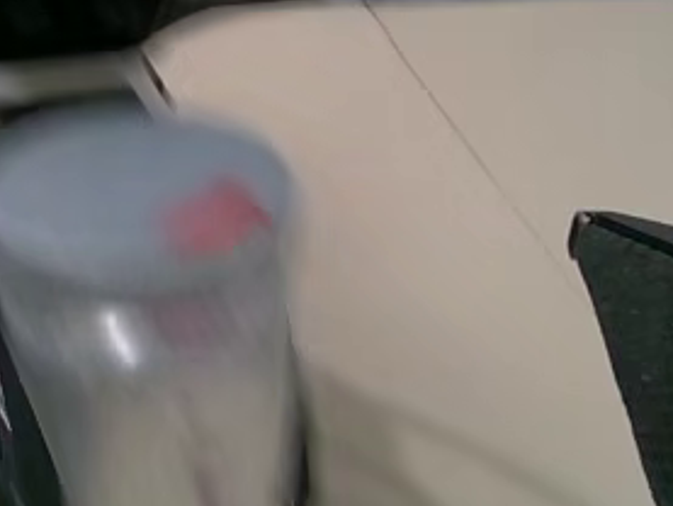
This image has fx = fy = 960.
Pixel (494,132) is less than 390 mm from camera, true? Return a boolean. false
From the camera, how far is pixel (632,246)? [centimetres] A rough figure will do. 10 cm
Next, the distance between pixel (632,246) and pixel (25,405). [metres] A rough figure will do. 0.09 m
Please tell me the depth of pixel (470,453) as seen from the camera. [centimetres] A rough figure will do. 37 cm
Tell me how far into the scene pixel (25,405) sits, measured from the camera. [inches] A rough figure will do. 6 in
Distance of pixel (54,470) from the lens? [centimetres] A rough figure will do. 14 cm
